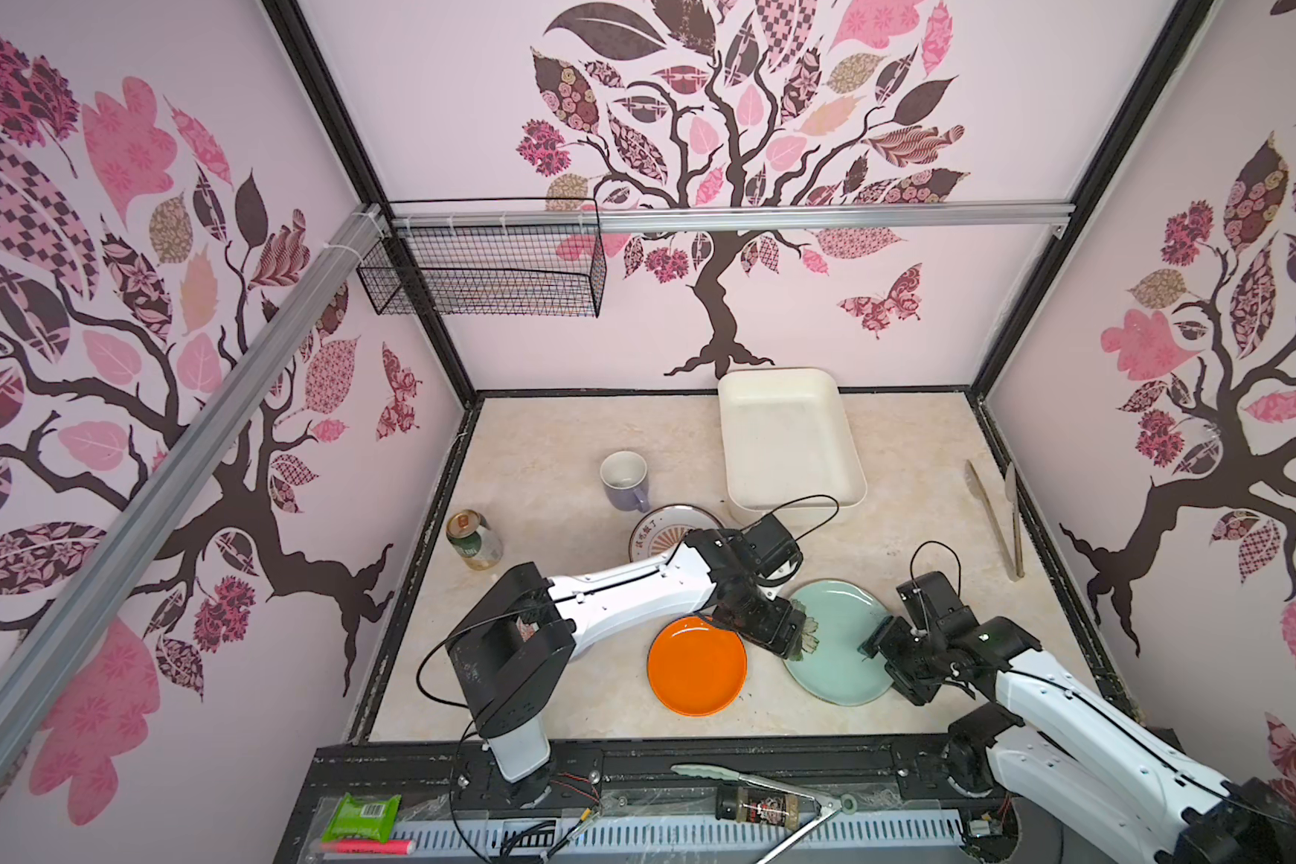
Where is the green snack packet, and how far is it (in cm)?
(353, 816), 70.9 cm
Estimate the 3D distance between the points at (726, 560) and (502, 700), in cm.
26.3
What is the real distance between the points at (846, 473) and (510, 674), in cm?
78.5
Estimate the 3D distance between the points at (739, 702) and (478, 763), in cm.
38.1
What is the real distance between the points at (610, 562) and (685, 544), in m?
0.41
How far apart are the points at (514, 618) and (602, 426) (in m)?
0.69
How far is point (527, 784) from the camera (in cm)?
64.1
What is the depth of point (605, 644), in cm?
88.4
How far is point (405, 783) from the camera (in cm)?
76.4
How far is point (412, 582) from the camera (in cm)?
99.6
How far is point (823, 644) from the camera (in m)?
0.87
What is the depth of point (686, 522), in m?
1.00
